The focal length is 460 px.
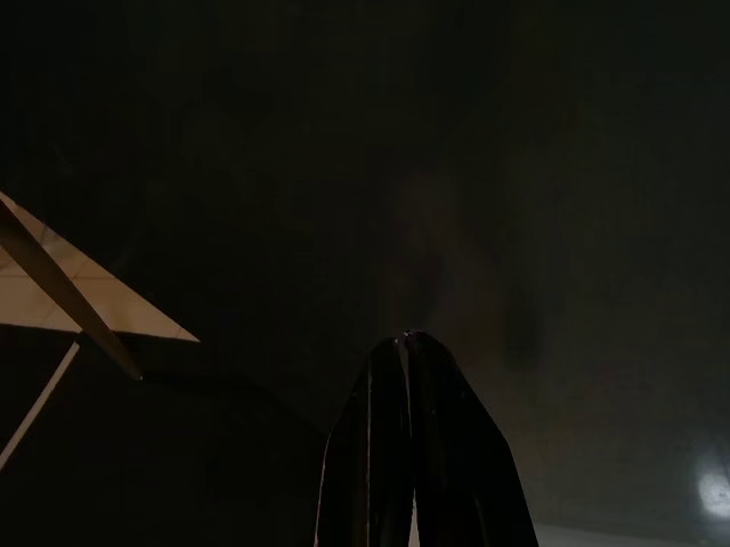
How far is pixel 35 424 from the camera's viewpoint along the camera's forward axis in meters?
0.960

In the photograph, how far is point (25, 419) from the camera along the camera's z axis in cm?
94.9

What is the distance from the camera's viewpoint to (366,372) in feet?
0.291

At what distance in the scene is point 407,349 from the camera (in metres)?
0.101

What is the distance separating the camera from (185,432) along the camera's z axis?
86.0 centimetres

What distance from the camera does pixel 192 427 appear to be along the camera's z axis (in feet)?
2.824

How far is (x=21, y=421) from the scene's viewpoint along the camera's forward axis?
0.950 metres

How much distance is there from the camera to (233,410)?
85.7 centimetres
